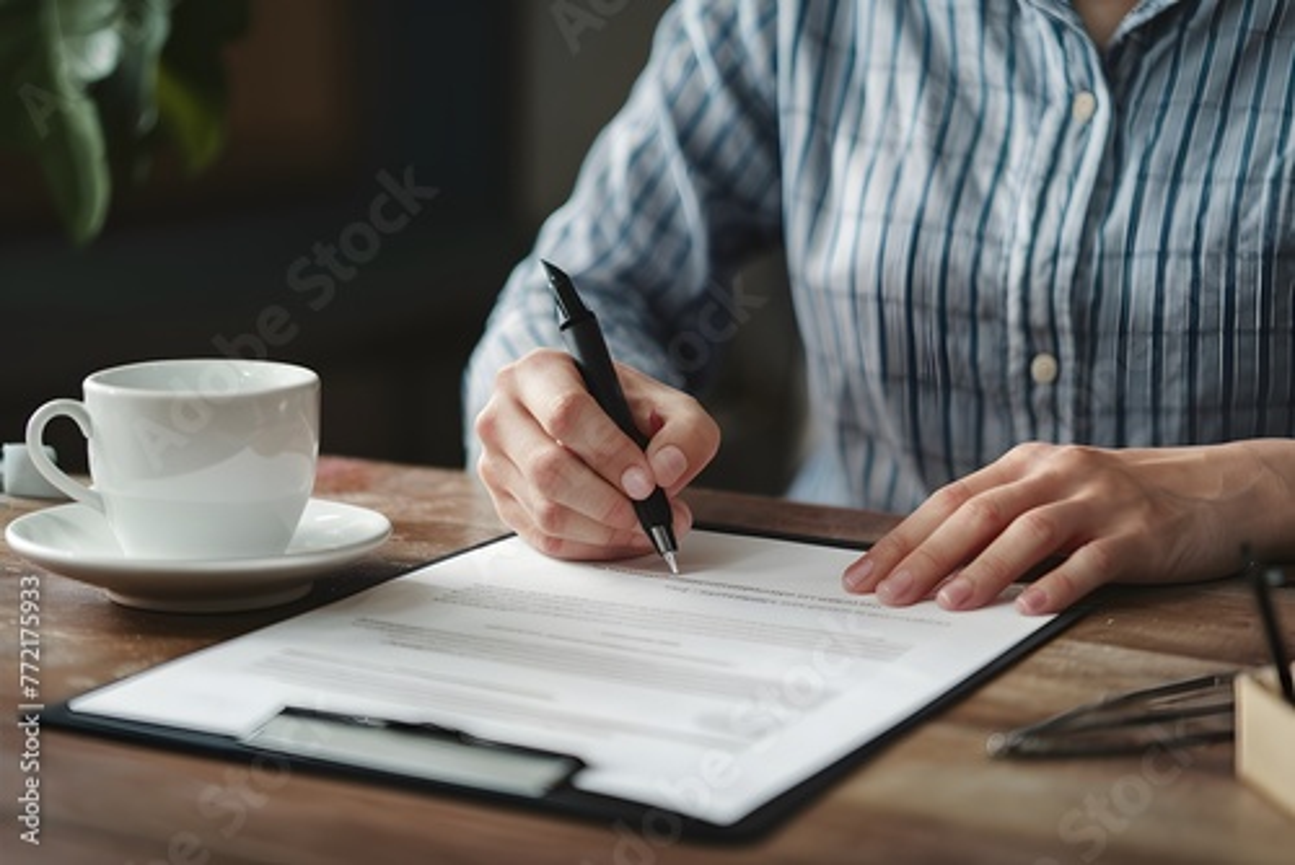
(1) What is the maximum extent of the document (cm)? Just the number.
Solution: 30.7
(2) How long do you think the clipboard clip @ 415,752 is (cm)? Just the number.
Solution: 9.6
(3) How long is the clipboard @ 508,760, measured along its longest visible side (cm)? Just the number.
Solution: 29.8
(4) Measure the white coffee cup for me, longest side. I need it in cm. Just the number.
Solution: 9.8
